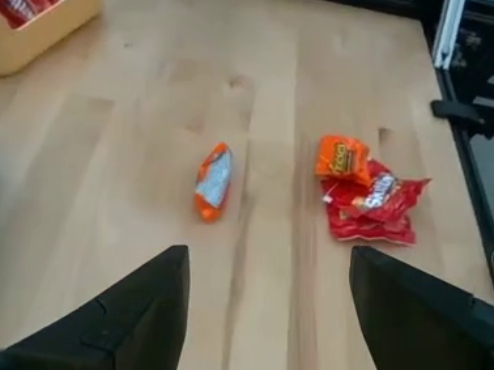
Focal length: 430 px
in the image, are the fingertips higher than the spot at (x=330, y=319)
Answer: Yes.
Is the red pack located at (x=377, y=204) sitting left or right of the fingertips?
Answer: Right, as far as I can tell.
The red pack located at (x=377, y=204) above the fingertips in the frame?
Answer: Yes.
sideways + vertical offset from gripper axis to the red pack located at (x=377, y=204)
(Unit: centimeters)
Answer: Go 11.2 cm to the right and 8.4 cm down.
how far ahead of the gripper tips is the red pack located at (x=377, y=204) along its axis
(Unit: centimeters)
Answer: 25.6 cm.
